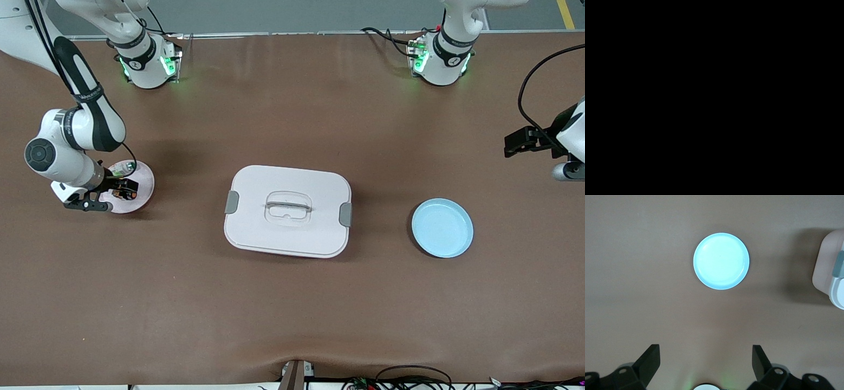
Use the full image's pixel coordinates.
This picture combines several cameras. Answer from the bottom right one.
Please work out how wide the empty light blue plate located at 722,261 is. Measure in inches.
about 7.4 inches

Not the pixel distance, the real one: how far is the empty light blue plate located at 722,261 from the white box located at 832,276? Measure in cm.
about 32.0 centimeters

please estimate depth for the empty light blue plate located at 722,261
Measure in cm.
about 53.4 centimeters

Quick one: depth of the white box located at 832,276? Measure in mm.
about 417 millimeters

